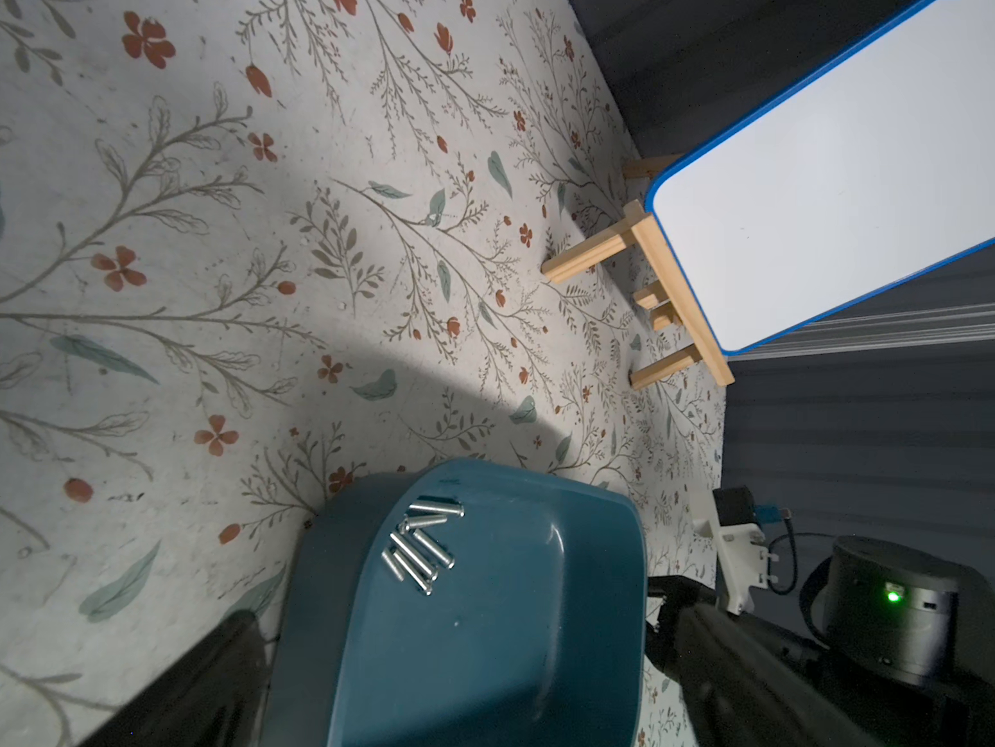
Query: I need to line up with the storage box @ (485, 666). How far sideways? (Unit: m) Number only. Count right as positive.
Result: 0.012
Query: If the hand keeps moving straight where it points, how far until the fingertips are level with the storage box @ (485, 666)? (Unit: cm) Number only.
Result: 10.3
